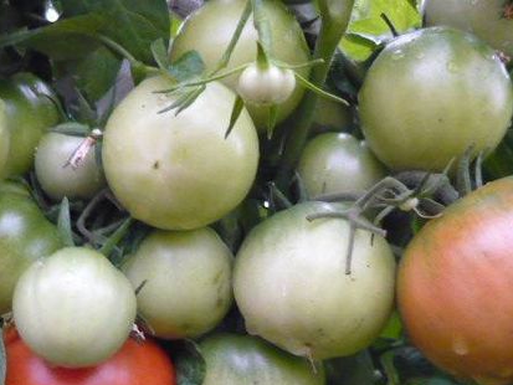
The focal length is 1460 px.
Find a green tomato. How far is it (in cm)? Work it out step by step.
Location: (313, 283)
Endpoints: (237, 253), (390, 313)
Apparent span = √((390 − 237)² + (313 − 253)²) = 164 px
True span ≈ 5.7 cm
Depth = focal length × true span / apparent span = 1460 × 5.7 / 164 = 50.7 cm
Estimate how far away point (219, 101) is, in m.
0.50
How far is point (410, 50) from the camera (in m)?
0.53
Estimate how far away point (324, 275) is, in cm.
50.4
